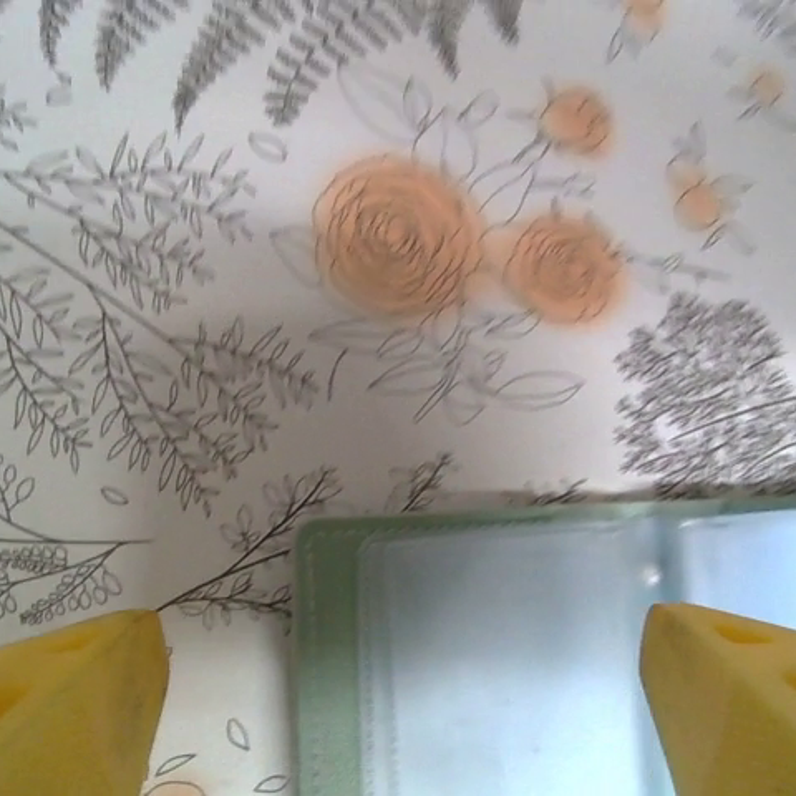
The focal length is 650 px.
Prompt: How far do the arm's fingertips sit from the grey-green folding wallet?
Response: 53 millimetres

